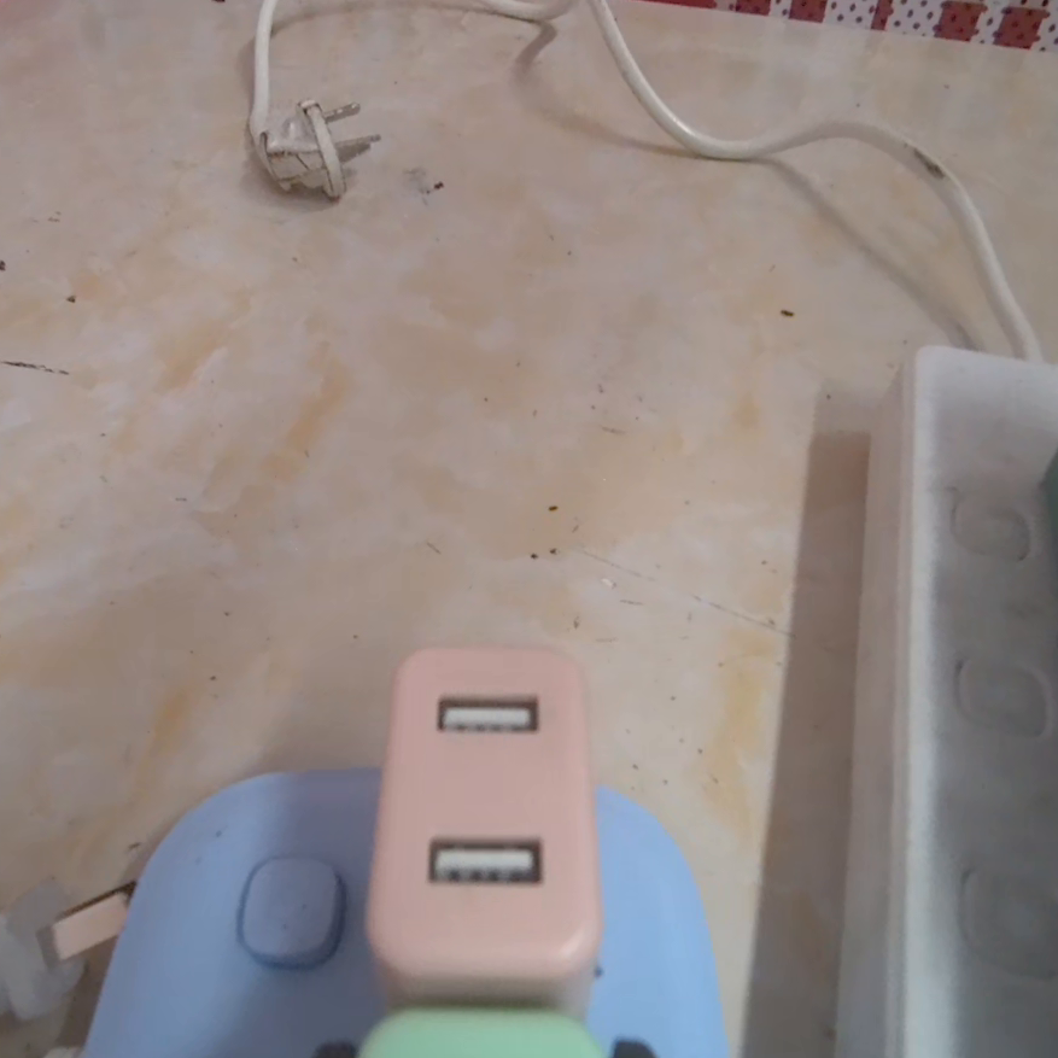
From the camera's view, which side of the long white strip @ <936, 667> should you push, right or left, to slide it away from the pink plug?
Left.
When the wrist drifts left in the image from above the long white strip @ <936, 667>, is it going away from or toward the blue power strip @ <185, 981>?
Toward.
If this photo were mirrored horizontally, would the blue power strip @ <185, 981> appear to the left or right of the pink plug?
Right.
